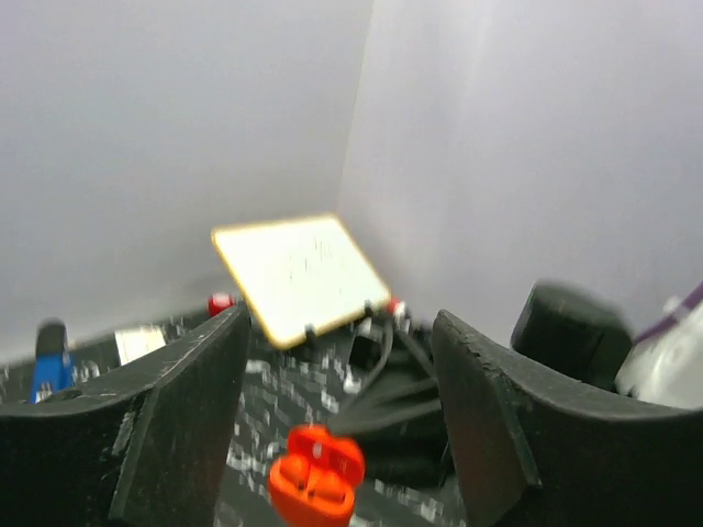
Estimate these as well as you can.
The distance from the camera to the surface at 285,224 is 76.5 cm.
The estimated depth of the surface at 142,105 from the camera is 56.0 cm.
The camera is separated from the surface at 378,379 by 29.0 cm.
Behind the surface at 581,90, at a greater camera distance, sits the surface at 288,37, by 9.3 cm.
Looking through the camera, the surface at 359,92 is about 84.0 cm away.
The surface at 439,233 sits 77.8 cm from the camera.
